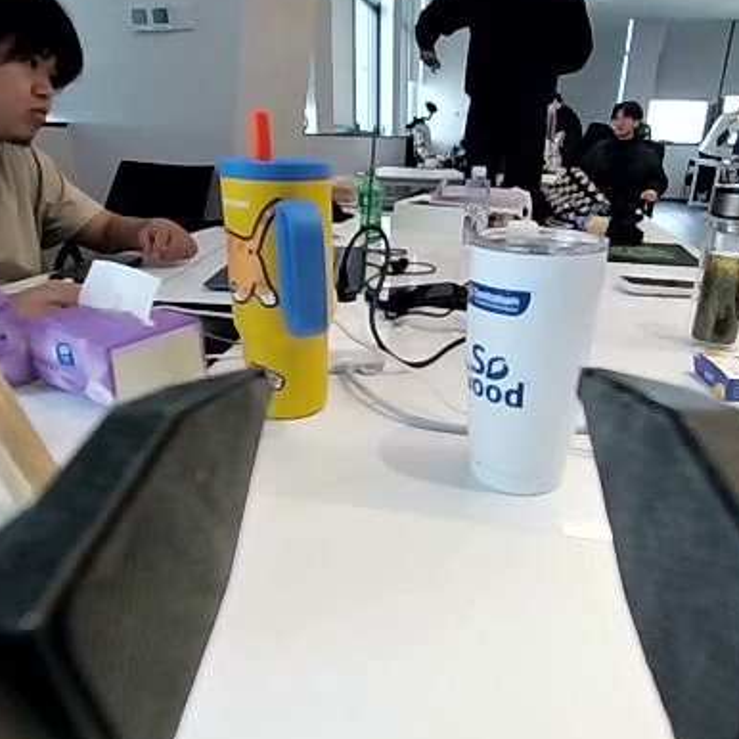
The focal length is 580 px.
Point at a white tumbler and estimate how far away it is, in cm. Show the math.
Location: (533, 360)
Endpoints: (504, 493), (541, 228)
Span in the image = √((541 − 504)² + (493 − 228)²) = 268 px
True span ≈ 17.5 cm
Depth = focal length × true span ÷ span in the image = 580 × 17.5 ÷ 268 = 37.9 cm
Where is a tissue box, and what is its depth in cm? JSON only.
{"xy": [102, 349], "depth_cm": 47.7}
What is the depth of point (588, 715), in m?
0.242
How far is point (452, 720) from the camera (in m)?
0.239
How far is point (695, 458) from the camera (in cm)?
6.5
